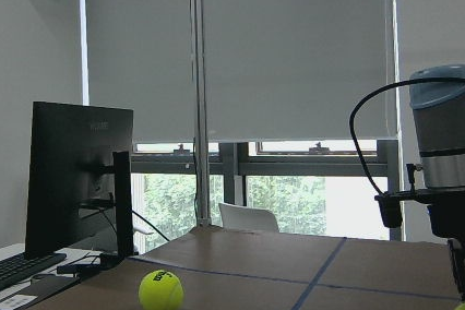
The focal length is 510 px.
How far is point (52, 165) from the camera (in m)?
1.065
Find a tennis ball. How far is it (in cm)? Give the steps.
Pixel: (161, 293)
Edge pixels: (139, 293), (182, 293)
Size in pixels = 182 - 139 = 43 px
Actual size ≈ 6.6 cm
Distance from the camera = focal length · actual size / size in pixels = 510 · 6.6 / 43 = 78.3 cm
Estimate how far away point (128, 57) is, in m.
2.974
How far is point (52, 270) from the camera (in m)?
1.370
